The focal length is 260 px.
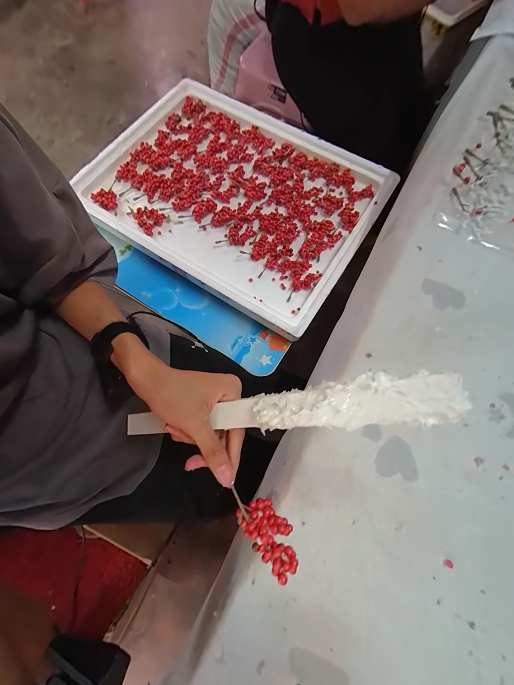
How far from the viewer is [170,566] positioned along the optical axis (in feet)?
2.75

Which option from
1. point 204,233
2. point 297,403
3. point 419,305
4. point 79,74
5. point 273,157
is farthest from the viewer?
point 79,74

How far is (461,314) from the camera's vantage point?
1.045 feet

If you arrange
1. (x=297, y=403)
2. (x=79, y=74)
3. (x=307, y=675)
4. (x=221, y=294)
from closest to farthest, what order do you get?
(x=297, y=403) < (x=307, y=675) < (x=221, y=294) < (x=79, y=74)

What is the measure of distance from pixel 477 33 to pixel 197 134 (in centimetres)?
57.6

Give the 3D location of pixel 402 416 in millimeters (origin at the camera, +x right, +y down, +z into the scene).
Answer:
(93, 47, 163)

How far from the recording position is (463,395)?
0.15 meters

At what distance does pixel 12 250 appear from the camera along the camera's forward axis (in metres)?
0.25

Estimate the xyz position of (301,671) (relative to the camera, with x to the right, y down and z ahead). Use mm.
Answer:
(40, 295, 229)

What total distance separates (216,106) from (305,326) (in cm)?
62.5

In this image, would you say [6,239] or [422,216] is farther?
[422,216]

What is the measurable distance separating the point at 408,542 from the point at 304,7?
96.6 centimetres

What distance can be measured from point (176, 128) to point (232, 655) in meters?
0.93

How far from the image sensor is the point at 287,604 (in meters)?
0.24

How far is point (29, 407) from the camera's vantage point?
306 mm

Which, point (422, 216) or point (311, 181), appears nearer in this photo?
point (422, 216)

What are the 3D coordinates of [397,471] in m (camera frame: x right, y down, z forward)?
(0.150, 0.138, 0.273)

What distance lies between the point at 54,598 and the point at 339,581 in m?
0.82

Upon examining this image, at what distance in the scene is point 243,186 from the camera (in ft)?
1.90

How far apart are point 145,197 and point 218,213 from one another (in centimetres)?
17.7

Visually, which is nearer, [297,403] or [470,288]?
[297,403]

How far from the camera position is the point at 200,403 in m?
0.24

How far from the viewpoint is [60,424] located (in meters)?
0.32
